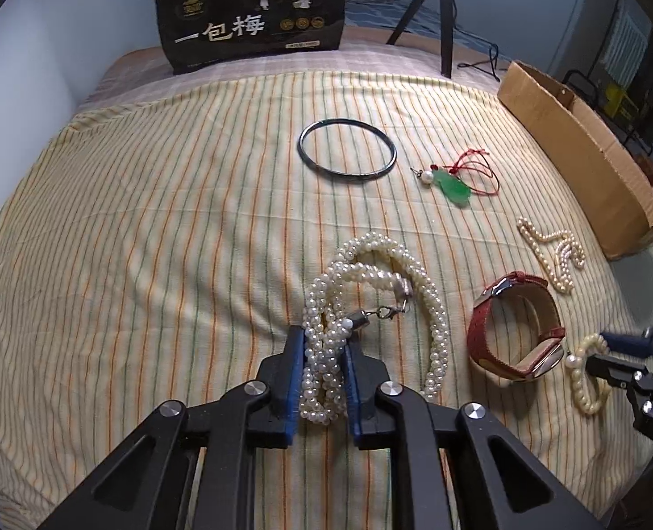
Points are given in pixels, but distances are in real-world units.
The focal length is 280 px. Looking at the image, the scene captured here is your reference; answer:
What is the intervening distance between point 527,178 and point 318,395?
239 millimetres

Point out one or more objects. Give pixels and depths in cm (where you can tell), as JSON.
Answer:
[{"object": "thick pearl necklace", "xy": [432, 315]}, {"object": "striped cloth", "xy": [142, 252], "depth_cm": 13.2}]

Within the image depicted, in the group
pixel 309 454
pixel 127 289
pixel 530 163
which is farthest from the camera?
pixel 530 163

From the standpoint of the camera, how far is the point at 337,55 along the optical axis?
0.916 feet

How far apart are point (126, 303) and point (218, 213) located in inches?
2.92

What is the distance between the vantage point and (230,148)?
17.4cm

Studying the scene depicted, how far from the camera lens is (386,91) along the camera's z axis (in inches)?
8.84

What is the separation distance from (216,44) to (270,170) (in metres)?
0.247

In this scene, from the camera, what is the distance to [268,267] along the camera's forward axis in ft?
0.443

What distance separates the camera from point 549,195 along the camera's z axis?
0.180 m

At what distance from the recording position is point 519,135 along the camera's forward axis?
222 mm

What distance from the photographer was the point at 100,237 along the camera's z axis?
0.441 ft

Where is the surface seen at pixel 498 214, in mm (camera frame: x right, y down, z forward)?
(120, -35, 162)

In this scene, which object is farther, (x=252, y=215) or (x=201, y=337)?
(x=252, y=215)

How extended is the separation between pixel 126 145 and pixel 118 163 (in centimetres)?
2.5

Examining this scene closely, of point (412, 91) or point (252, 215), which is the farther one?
point (412, 91)

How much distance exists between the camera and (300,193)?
0.158 m

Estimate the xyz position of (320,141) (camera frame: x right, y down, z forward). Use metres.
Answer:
(-0.004, -0.088, 0.183)
